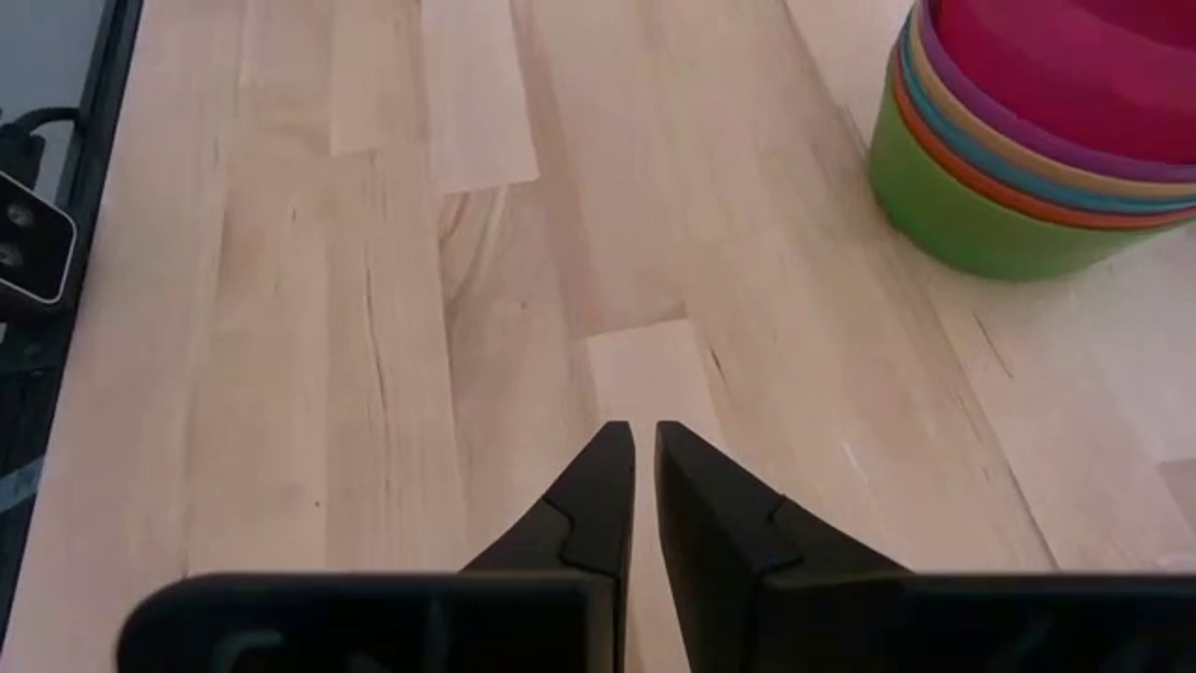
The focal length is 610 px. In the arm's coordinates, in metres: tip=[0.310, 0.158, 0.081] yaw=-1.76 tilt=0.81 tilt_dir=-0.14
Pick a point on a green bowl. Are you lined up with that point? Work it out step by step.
Green bowl: pixel (998, 243)
Going straight down, the gripper lands at: (641, 527)
Error right in the picture ≈ 0.124 m
Error up in the picture ≈ 0.089 m
Picture right, in the arm's axes = (cos(yaw), sin(yaw)) = (cos(-1.76), sin(-1.76)) = (-0.188, -0.982)
Picture up, in the arm's axes = (-sin(yaw), cos(yaw)) = (0.982, -0.188)
Move = error right × picture right + error up × picture up = 0.124 × (-0.188, -0.982) + 0.089 × (0.982, -0.188) = (0.064, -0.139) m
New position = tip + move = (0.310, 0.158) + (0.064, -0.139) = (0.374, 0.019) m
Length of the move = √(0.064² + (-0.139)²) = 0.153 m
Lined up (within 0.02 m)? 0.153 ≥ 0.02, so no
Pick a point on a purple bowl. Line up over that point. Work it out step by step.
Purple bowl: pixel (1069, 152)
Going straight down, the gripper lands at: (641, 527)
Error right in the picture ≈ 0.124 m
Error up in the picture ≈ 0.094 m
Picture right, in the arm's axes = (cos(yaw), sin(yaw)) = (cos(-1.76), sin(-1.76)) = (-0.188, -0.982)
Picture up, in the arm's axes = (-sin(yaw), cos(yaw)) = (0.982, -0.188)
Move = error right × picture right + error up × picture up = 0.124 × (-0.188, -0.982) + 0.094 × (0.982, -0.188) = (0.069, -0.139) m
New position = tip + move = (0.310, 0.158) + (0.069, -0.139) = (0.379, 0.019) m
Length of the move = √(0.069² + (-0.139)²) = 0.155 m
Lined up before moving (within 0.02 m)? 0.155 ≥ 0.02, so no
